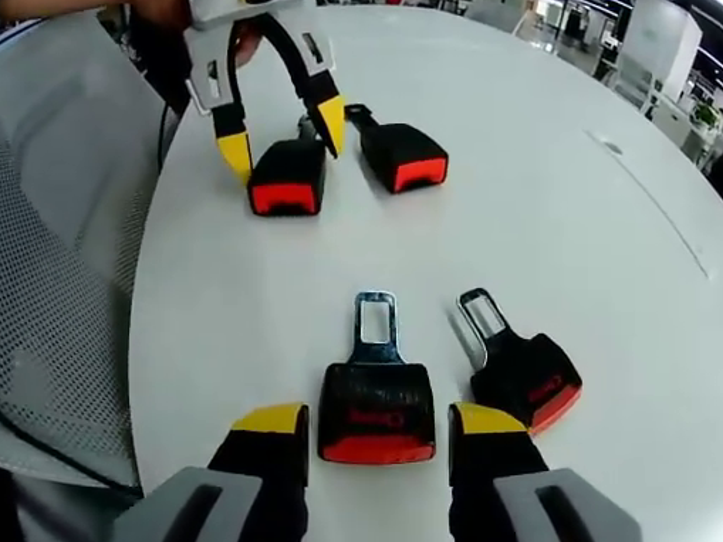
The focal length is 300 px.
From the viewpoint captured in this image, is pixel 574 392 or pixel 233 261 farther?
pixel 233 261

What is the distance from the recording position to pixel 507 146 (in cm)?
29.6

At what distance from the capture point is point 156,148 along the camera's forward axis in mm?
289

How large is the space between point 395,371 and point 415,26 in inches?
37.84

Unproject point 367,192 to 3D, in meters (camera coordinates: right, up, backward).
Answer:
(0.004, 0.062, -0.233)

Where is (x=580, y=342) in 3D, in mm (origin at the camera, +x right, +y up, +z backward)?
(148, -47, -161)

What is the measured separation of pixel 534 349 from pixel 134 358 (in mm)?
235

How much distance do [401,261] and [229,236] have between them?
4.84 inches

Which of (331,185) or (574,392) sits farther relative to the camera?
(331,185)

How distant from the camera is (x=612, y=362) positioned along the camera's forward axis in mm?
151

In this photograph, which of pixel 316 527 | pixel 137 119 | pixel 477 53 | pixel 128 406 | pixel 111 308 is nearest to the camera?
pixel 316 527

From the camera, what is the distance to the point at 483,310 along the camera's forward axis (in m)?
0.174

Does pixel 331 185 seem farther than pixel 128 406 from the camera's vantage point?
Yes

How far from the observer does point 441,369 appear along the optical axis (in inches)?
6.03

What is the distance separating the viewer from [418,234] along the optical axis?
20.8cm

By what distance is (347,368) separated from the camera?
130 millimetres

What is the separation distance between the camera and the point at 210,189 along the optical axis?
23.4 centimetres

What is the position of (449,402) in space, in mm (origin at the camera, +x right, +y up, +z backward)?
(46, -68, -143)

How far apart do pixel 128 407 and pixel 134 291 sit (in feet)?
0.272

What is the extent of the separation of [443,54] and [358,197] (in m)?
0.519

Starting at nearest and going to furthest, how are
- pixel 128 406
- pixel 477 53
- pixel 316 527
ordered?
pixel 316 527 < pixel 128 406 < pixel 477 53

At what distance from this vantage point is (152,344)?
0.153m

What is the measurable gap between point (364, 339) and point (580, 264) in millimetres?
187
